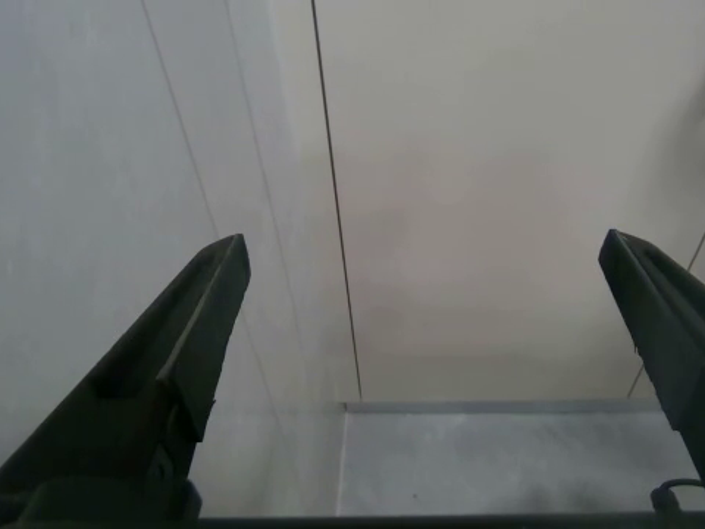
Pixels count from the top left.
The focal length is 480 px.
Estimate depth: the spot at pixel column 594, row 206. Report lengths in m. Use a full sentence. Relative to the camera, the spot at pixel column 594, row 206 sits at a depth of 0.47 metres.
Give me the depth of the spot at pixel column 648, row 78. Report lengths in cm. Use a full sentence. Relative to the camera, the spot at pixel column 648, row 78 sits at a depth of 38 centimetres.
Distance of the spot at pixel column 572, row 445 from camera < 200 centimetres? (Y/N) Y.
